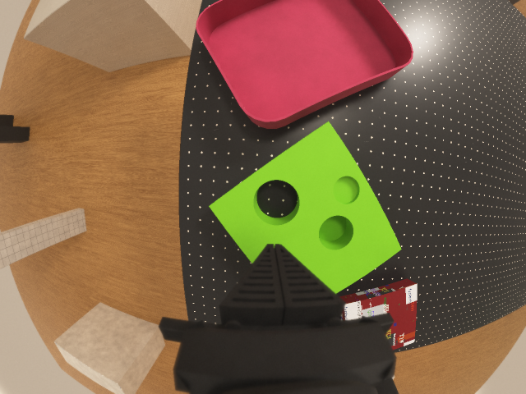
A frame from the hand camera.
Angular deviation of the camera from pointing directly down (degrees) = 11
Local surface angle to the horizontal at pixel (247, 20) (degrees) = 0
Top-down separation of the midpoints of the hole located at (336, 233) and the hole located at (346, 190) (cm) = 4.8
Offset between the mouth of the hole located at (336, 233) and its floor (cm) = 2.9
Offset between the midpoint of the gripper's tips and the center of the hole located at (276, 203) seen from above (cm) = 1.0
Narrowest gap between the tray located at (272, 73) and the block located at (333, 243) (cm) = 2.0
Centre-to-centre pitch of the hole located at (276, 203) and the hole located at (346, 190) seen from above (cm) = 7.6
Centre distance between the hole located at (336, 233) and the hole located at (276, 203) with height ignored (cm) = 7.4
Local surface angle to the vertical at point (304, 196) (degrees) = 90
